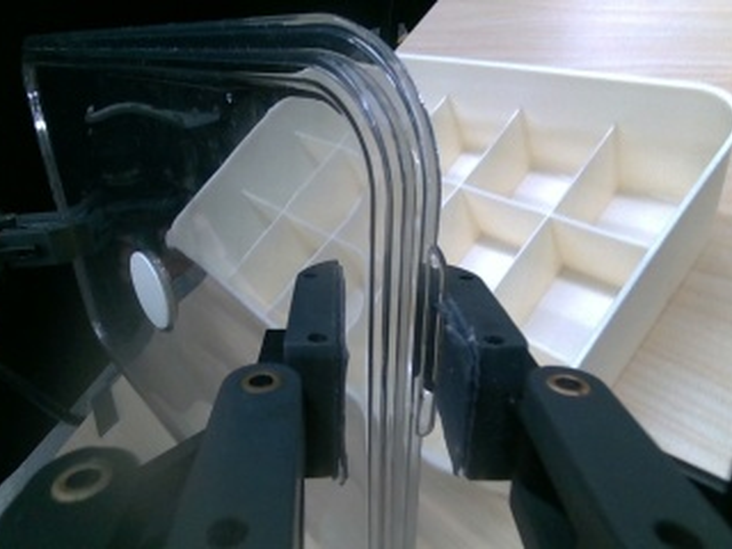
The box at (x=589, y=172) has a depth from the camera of 0.266 meters.
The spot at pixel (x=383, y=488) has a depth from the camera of 0.110 meters.
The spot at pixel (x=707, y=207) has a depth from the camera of 0.221 meters.
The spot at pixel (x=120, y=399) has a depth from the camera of 0.402 meters.
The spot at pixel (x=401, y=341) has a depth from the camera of 0.096 meters.
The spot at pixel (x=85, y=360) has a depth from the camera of 1.238 meters.
